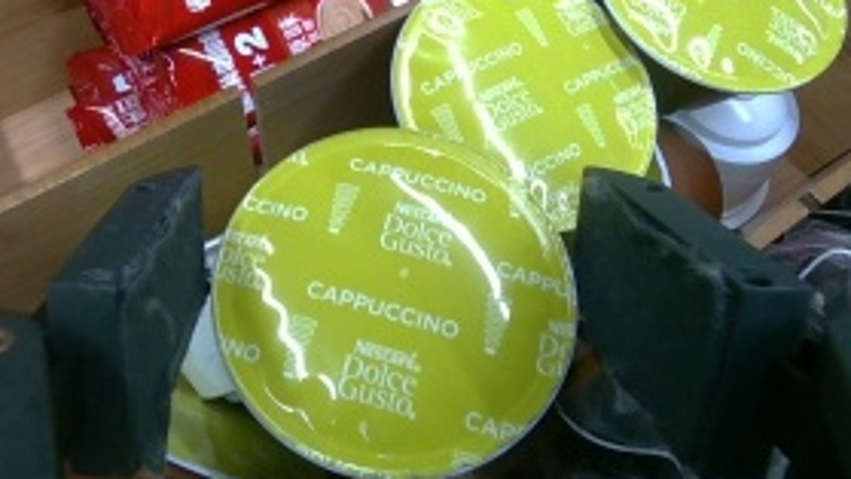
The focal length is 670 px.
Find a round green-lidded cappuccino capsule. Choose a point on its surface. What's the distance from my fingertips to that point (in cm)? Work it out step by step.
Where the fingertips would meet: at (383, 206), depth ≈ 11.2 cm
Round green-lidded cappuccino capsule: at (391, 282), depth ≈ 8.3 cm
Forward = object depth - fingertip depth = 8.3 - 11.2 = -2.9 cm
Right of the fingertips ≈ -0.1 cm
Down from the fingertips ≈ 0.8 cm
Distance = √(forward² + right² + down²) = √((-2.9)² + (-0.1)² + 0.8²) = 3.0 cm
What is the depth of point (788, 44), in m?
0.13
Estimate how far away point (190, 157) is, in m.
0.12
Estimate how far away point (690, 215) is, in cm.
7.6
